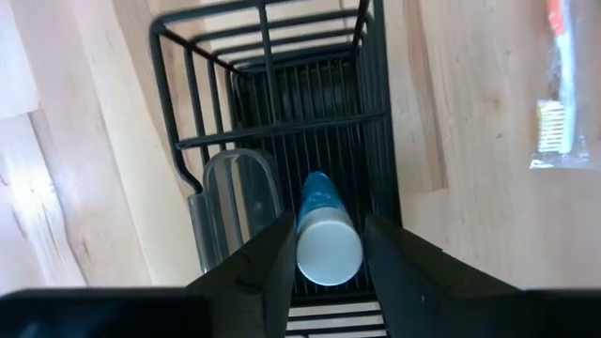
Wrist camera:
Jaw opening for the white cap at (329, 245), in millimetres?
19 mm
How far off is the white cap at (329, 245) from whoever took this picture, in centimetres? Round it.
9 cm
